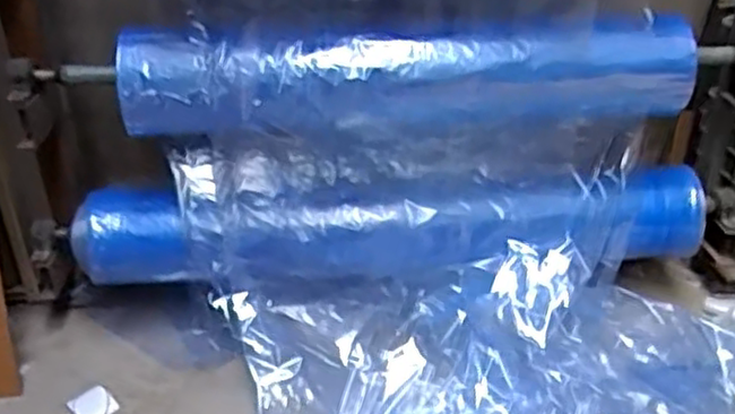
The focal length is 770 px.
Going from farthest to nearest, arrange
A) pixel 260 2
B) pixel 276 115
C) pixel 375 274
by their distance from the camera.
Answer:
pixel 375 274, pixel 276 115, pixel 260 2

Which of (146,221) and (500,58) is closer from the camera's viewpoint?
(500,58)

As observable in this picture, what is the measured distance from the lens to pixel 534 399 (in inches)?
63.98

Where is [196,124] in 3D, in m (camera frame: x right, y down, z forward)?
(-0.357, -0.171, 1.600)

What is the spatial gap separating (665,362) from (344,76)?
0.904 meters

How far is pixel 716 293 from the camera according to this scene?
6.794ft

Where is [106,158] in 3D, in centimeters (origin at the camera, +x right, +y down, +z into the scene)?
(-75.9, -14.0, 223.7)

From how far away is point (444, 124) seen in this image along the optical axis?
1.702m

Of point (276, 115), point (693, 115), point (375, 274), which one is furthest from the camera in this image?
point (693, 115)

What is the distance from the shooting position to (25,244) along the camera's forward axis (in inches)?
71.67

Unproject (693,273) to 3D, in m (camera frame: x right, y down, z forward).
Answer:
(0.886, 0.180, 2.086)

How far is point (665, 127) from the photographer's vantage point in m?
2.240

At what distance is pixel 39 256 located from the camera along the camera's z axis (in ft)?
6.023

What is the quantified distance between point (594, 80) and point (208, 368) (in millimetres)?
1063

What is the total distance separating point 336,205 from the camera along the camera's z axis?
178.6cm

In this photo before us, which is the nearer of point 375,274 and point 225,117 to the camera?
point 225,117

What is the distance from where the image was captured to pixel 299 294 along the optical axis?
1755 mm

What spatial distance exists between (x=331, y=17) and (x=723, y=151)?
3.935ft

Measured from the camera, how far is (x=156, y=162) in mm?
2377

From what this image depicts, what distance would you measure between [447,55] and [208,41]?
48.1cm

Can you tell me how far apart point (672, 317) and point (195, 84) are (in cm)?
120.6

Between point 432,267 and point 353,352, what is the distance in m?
0.273

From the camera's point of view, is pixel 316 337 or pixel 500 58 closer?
pixel 500 58
